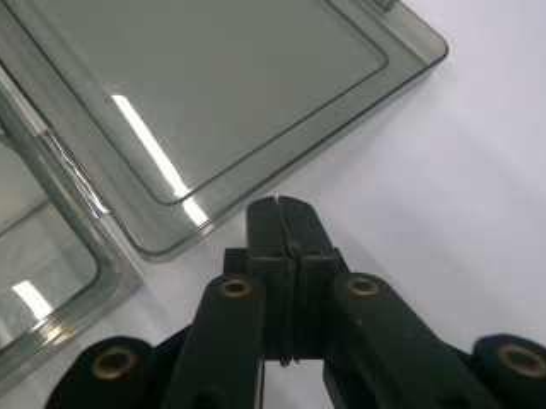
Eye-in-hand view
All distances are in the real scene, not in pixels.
Q: how far is it the spot at (355,333) to the spot at (316,229)
A: 31 mm
Q: how far is it the spot at (422,28) to the spot at (273,178)
A: 95 mm
Q: how far is it the spot at (60,253) to the spot at (278,162)
A: 84 mm
